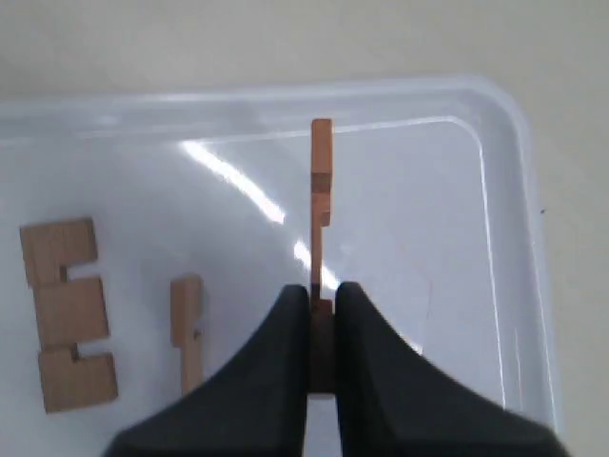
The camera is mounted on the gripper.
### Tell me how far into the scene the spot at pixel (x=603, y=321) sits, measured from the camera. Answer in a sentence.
From the viewpoint of this photo, the spot at pixel (x=603, y=321) is 0.211 meters away.

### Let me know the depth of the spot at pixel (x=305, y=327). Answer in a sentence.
The spot at pixel (x=305, y=327) is at a depth of 0.097 meters.

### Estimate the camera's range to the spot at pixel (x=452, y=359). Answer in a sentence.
The photo places the spot at pixel (x=452, y=359) at a depth of 0.200 meters.

